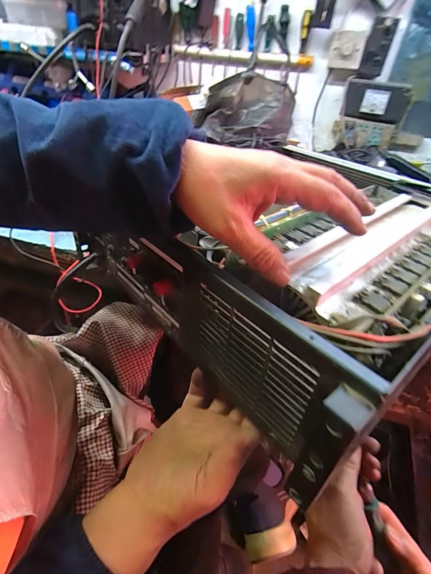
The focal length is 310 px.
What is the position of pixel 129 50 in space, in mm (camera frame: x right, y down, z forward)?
(-237, -652, 862)

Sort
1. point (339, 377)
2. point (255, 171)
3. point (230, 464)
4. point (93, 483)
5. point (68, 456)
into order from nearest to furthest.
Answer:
point (339, 377), point (255, 171), point (230, 464), point (68, 456), point (93, 483)

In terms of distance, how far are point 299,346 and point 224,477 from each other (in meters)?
0.130

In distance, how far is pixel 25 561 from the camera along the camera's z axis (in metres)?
0.254

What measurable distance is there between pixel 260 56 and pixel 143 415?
114.8 centimetres

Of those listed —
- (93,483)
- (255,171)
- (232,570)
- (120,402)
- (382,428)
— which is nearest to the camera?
(255,171)

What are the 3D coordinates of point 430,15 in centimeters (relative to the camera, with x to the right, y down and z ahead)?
(56.3, -71.3, 82.0)

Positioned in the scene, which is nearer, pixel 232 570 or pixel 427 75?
pixel 232 570

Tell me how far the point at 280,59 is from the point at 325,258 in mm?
1011

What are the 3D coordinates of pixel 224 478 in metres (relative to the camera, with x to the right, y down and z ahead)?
(0.007, 0.156, 0.254)

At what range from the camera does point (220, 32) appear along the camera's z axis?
106.7 cm

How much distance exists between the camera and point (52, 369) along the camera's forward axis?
13.59 inches

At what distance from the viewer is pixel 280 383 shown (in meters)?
0.248

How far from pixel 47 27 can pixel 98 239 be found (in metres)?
0.824

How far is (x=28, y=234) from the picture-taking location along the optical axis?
544mm

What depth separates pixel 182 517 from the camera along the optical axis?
0.256 m

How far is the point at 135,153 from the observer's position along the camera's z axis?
0.232m

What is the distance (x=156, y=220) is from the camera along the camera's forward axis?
10.03 inches

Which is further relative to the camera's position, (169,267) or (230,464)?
(169,267)

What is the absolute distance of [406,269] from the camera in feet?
1.049

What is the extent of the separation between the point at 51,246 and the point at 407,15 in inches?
43.44

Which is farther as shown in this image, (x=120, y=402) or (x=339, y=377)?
(x=120, y=402)

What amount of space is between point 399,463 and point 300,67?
48.74 inches
